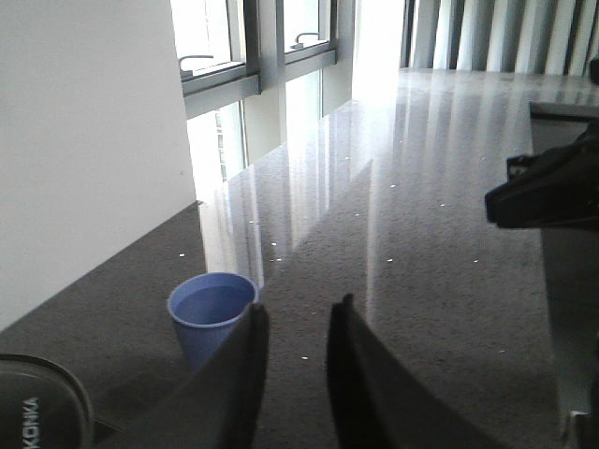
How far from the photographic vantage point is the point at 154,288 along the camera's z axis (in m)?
0.625

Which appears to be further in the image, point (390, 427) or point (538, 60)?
point (538, 60)

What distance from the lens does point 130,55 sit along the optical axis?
67.3cm

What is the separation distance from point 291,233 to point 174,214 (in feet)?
0.730

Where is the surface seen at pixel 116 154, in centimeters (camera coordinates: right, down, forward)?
(-27.0, -7.5, 68.1)

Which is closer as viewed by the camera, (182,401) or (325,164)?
(182,401)

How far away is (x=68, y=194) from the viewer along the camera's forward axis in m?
0.613

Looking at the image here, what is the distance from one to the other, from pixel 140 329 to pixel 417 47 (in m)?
2.209

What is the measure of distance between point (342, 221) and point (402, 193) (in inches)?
6.73

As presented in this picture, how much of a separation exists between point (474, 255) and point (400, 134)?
647 millimetres

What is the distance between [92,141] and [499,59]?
2147mm

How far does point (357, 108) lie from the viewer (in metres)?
1.565

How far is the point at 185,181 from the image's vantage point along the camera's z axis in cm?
84.9

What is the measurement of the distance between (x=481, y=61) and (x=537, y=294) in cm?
198.4

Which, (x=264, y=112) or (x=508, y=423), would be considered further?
(x=264, y=112)

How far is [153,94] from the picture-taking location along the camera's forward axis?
2.396 ft

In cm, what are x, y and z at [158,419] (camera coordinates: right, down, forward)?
(-1.9, 2.9, 6.4)

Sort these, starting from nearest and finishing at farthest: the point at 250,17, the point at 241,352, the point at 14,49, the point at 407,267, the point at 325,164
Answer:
the point at 241,352 < the point at 14,49 < the point at 407,267 < the point at 325,164 < the point at 250,17

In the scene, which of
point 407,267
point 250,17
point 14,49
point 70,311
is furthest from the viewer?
point 250,17

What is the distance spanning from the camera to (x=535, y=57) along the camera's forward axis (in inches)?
86.58

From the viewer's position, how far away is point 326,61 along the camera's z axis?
2.339 metres

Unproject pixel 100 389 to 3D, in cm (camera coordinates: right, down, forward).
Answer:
(-20.2, 18.6, 47.0)

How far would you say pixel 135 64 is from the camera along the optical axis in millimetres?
684
